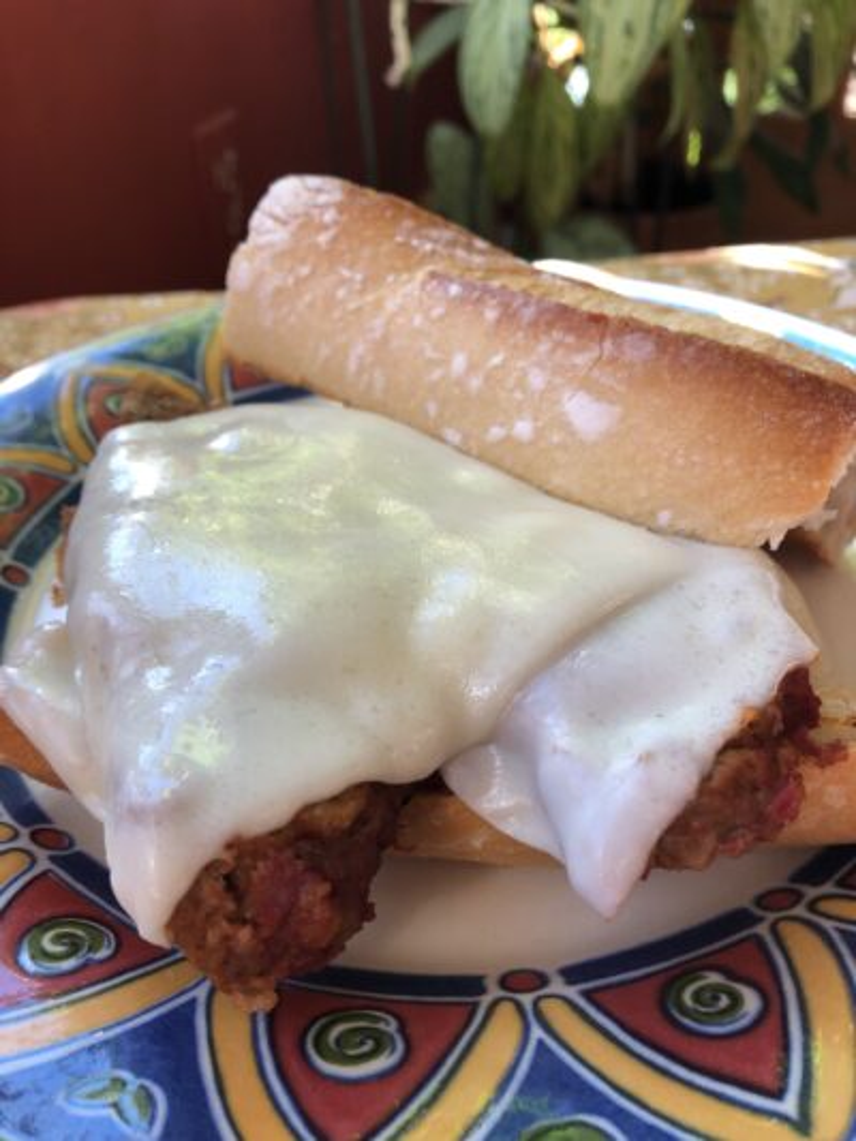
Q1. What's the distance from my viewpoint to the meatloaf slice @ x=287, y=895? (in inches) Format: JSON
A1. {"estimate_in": 14.8}

